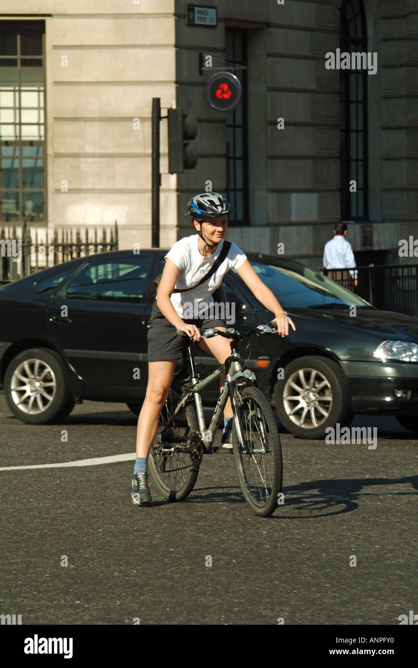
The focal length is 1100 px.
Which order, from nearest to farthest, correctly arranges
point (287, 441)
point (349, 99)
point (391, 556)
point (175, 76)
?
point (391, 556) < point (287, 441) < point (175, 76) < point (349, 99)

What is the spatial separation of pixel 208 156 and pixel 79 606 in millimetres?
15528

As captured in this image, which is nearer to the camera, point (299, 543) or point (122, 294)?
point (299, 543)

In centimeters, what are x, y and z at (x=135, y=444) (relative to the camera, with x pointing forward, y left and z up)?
(890, 59, -90)

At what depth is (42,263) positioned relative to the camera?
1923 cm

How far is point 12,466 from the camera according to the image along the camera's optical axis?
784cm

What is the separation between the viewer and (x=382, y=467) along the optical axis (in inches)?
310

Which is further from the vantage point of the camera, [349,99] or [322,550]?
[349,99]

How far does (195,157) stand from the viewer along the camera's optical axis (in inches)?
609

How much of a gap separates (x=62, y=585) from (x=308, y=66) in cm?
1710

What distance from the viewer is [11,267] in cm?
1695

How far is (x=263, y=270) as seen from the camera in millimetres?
9812

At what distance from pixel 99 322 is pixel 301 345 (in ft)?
6.06

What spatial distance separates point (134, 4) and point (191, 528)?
47.7 feet

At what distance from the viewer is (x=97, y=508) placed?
6504 mm

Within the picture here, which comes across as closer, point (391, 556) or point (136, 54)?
point (391, 556)

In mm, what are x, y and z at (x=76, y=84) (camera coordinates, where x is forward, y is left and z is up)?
(19094, 2300, 4330)

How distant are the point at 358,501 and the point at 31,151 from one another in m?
14.5

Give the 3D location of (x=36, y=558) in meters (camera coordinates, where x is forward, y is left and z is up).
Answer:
(5.42, 0.85, -1.11)

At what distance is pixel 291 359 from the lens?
30.7 ft

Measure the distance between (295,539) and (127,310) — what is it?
14.0 feet

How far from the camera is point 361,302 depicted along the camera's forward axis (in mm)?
10297
